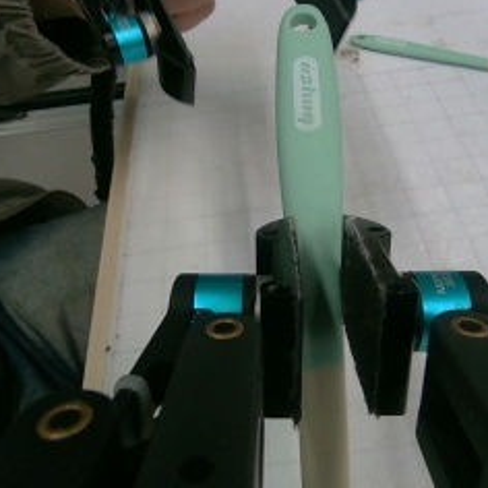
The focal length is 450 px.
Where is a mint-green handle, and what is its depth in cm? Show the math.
Position in the image: (307, 96)
Edges: (281, 188), (341, 185)
Apparent span = √((341 − 281)² + (188 − 185)²) = 60 px
Real span ≈ 1.3 cm
Depth = focal length × real span / apparent span = 450 × 1.3 / 60 = 9.8 cm
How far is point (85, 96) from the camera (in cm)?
146.5
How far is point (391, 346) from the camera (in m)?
0.07
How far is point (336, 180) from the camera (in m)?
0.10
